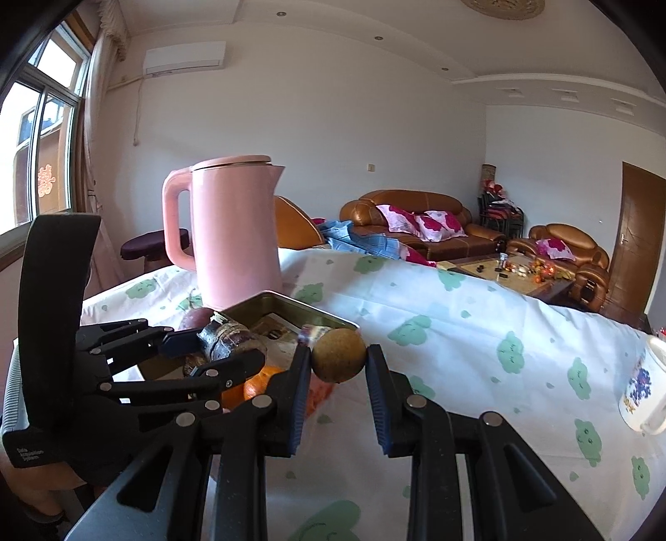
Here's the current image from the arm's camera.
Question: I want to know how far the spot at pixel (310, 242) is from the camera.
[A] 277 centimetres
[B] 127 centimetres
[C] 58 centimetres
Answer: [B]

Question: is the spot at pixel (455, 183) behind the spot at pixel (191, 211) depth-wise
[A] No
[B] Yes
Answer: [B]

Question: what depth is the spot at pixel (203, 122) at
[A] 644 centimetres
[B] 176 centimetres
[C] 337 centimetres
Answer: [B]

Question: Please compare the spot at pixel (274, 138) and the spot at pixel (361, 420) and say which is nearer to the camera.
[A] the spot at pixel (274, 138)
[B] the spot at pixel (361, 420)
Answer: [B]

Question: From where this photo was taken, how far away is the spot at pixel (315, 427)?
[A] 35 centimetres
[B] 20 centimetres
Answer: [B]

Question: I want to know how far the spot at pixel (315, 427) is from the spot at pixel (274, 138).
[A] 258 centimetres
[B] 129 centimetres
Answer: [A]

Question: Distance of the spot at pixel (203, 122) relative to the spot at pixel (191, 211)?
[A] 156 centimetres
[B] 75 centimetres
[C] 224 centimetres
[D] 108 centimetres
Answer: [C]

